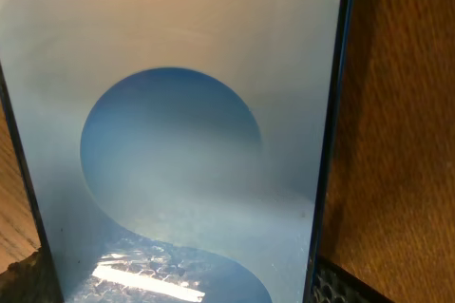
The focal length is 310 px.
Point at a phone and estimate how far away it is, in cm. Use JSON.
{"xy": [170, 85], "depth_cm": 7.2}
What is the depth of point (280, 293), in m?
0.092
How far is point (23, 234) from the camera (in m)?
0.097
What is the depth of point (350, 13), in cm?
7.4
